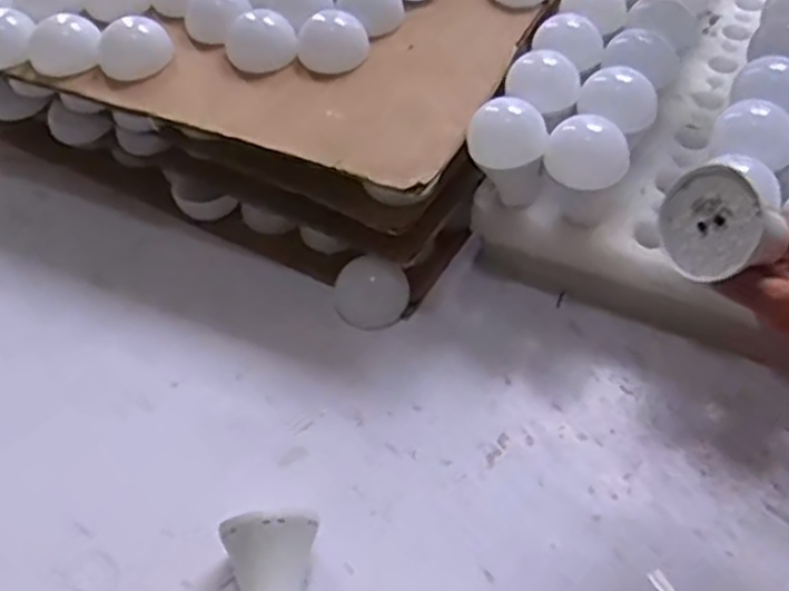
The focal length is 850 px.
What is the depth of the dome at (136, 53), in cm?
78.8
